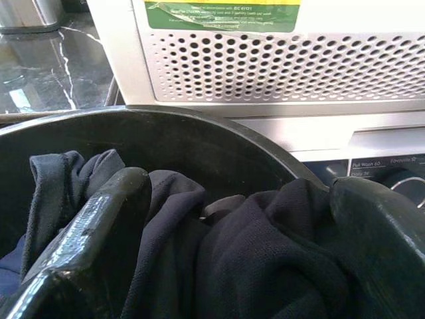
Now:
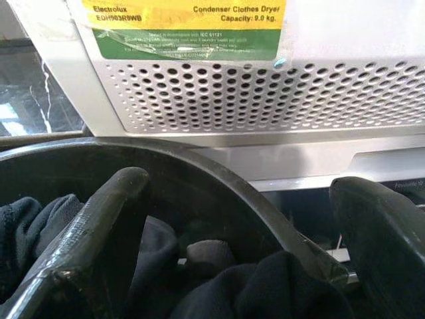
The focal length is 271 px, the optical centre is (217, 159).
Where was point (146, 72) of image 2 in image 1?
[183, 41]
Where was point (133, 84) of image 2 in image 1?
[171, 53]
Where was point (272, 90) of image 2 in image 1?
[288, 60]
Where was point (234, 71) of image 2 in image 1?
[258, 42]
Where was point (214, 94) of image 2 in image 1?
[238, 63]
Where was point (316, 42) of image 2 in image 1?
[328, 16]
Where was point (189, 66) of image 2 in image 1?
[221, 36]
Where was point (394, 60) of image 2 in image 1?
[392, 34]
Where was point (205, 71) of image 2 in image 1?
[234, 41]
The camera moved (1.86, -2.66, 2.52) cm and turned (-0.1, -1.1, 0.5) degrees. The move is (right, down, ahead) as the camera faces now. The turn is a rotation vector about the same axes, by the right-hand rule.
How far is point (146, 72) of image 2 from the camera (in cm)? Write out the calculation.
Same point in image 1: (183, 41)
Lens distortion: small
Corrected for the turn = (183, 41) rotated by (0.1, 1.1, -0.5) degrees = (187, 41)
Disparity in x = 187 - 146 = 41 px
Pixels from centre = 187 - 217 = -30 px
Depth = (focal length * move right - pixels from centre * move ahead) / disparity = (271 * 1.86 - (-30) * 2.52) / 41 = (504.06 - (-75.6)) / 41 = 579.66 / 41 = 14.1 cm
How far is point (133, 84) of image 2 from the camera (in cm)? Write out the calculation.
Same point in image 1: (171, 53)
Lens distortion: small
Corrected for the turn = (171, 53) rotated by (0.1, 1.1, -0.5) degrees = (175, 53)
Disparity in x = 175 - 133 = 42 px
Pixels from centre = 175 - 217 = -42 px
Depth = (focal length * move right - pixels from centre * move ahead) / disparity = (271 * 1.86 - (-42) * 2.52) / 42 = (504.06 - (-105.84)) / 42 = 609.9 / 42 = 14.5 cm
